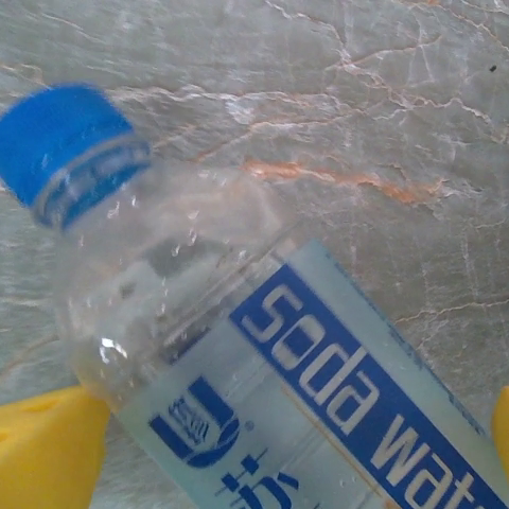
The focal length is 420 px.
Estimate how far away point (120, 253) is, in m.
0.085
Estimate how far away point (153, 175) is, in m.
0.090
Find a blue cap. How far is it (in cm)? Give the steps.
Position in the image: (64, 148)
Edges: (26, 98), (103, 198)
Apparent size = √((103 − 26)² + (198 − 98)²) = 126 px
Physical size ≈ 2.7 cm
Distance = focal length × physical size ÷ apparent size = 420 × 2.7 ÷ 126 = 9.0 cm
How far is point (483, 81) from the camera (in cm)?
17.1
